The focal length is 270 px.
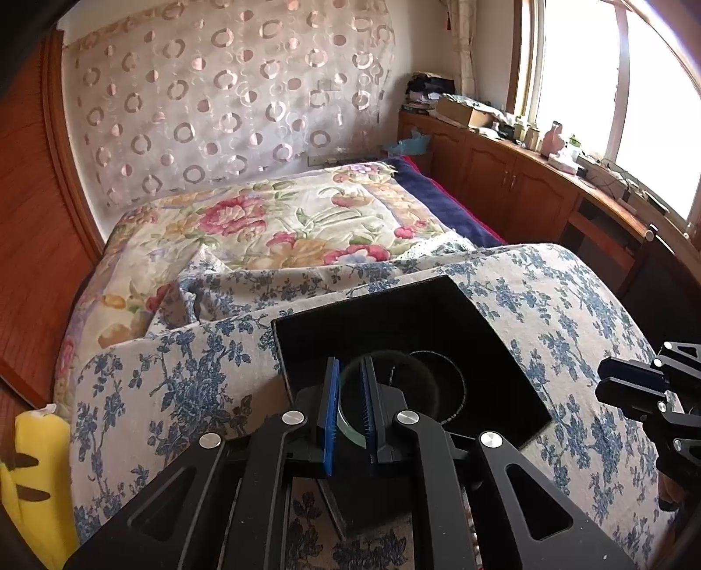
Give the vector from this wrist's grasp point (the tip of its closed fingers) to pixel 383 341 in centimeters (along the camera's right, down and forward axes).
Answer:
(2.4, -0.4, 6.2)

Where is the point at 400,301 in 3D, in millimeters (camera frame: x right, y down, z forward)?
(34, 2, 182)

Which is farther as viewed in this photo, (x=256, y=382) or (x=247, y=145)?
(x=247, y=145)

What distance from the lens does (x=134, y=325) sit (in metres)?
0.519

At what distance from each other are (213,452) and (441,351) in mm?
171

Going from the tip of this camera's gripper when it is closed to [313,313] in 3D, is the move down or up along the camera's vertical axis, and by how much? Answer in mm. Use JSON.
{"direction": "up", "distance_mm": 26}

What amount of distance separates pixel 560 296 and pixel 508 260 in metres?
0.084

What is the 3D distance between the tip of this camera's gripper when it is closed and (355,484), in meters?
0.081

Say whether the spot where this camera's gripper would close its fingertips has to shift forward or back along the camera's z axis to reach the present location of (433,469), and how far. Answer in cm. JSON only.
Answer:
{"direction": "back", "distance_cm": 7.3}

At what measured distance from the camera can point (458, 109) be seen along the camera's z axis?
1280mm

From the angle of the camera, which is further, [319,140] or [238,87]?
[319,140]

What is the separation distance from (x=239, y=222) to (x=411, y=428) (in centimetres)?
96.2

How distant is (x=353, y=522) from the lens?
0.388ft

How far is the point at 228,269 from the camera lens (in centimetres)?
68.9

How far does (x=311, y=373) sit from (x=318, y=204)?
0.897 m

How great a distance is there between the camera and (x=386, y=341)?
0.194 metres

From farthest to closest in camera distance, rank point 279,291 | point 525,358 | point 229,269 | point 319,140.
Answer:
point 319,140 > point 229,269 > point 279,291 > point 525,358

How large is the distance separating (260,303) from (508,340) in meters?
0.431

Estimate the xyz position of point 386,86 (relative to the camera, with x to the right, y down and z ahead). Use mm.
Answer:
(270, -1590, 1549)

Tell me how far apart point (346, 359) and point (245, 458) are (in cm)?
12.6

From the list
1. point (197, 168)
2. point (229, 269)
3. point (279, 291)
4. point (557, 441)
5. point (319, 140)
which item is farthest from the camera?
point (319, 140)

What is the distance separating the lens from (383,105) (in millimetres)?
1663

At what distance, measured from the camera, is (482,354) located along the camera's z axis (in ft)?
0.529

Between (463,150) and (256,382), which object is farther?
(463,150)

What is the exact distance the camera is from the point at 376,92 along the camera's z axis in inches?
61.65

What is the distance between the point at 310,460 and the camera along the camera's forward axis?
0.066 meters

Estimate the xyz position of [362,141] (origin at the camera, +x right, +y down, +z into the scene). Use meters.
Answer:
(0.095, -1.196, 1.816)
